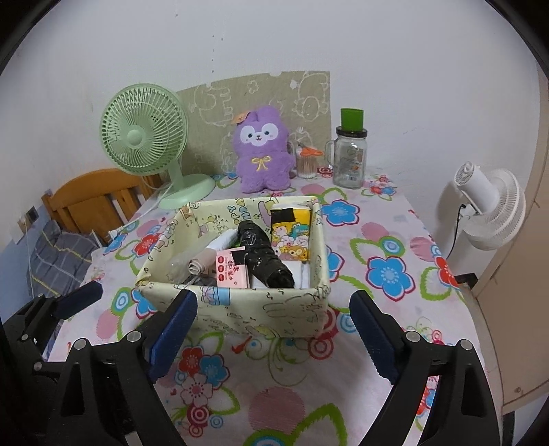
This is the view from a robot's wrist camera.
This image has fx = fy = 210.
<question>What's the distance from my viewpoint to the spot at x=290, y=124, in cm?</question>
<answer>51.5cm</answer>
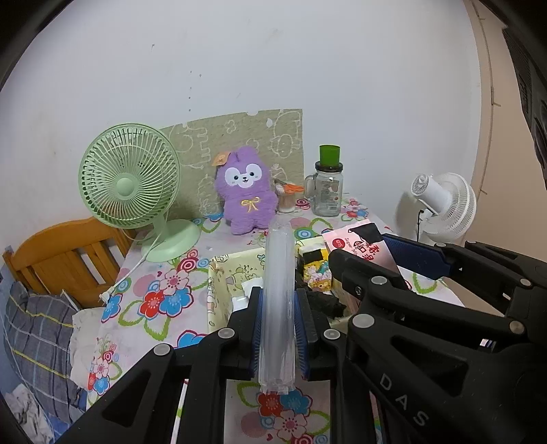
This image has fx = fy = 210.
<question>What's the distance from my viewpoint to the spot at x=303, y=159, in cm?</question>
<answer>59.4cm</answer>
